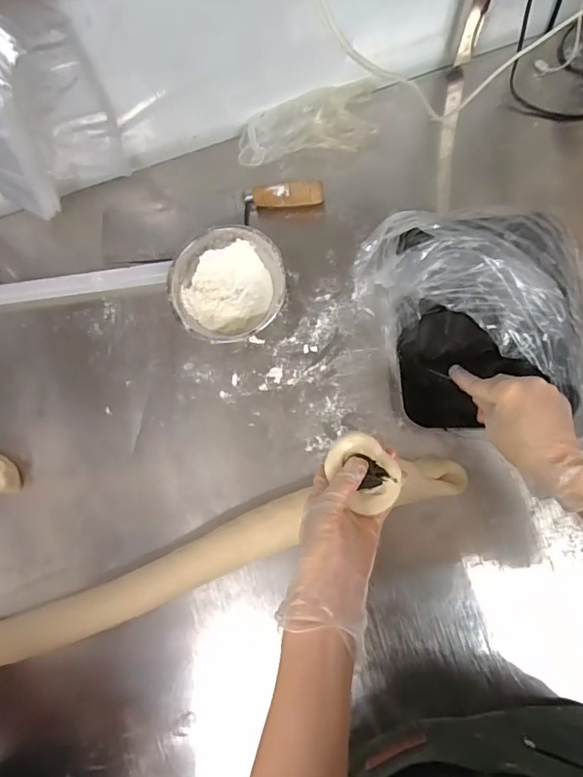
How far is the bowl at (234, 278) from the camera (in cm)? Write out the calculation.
Opposite edges: (167, 286), (286, 286)
Real size ≈ 15.3 cm
Apparent size = 286 − 167 = 119 px
Focal length ≈ 470 px
Depth = focal length × real size ÷ apparent size = 470 × 15.3 ÷ 119 = 60.4 cm
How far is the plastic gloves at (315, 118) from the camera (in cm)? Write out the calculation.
Opposite edges: (239, 150), (376, 128)
Real size ≈ 18.9 cm
Apparent size = √((376 − 239)² + (150 − 128)²) = 139 px
Depth = focal length × real size ÷ apparent size = 470 × 18.9 ÷ 139 = 63.9 cm
